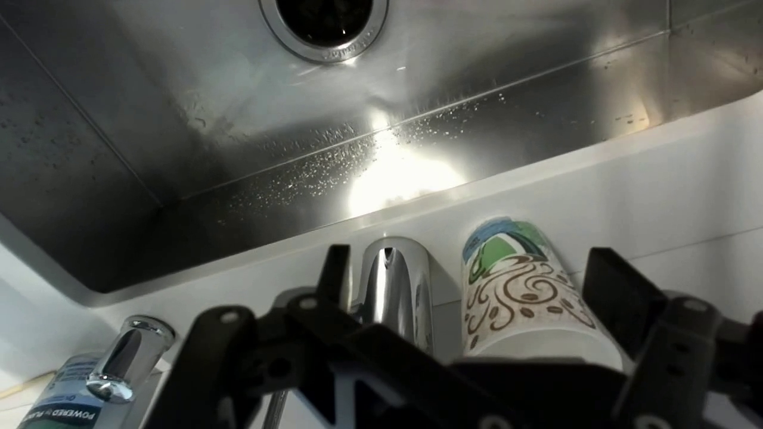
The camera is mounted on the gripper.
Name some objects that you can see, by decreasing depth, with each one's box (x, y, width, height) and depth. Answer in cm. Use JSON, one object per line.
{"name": "stainless steel sink", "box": [0, 0, 763, 305], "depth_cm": 48.9}
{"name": "chrome faucet", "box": [86, 316, 89, 87], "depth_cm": 38.0}
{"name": "chrome faucet", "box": [350, 237, 83, 118], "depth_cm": 29.6}
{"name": "white patterned cup", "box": [462, 218, 160, 151], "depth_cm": 23.7}

